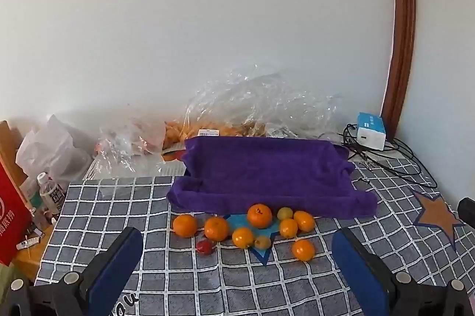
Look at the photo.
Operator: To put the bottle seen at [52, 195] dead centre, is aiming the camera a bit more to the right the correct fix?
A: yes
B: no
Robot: B
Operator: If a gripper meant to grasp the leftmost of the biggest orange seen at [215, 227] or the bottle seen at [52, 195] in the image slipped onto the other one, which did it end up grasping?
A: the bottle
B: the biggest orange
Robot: B
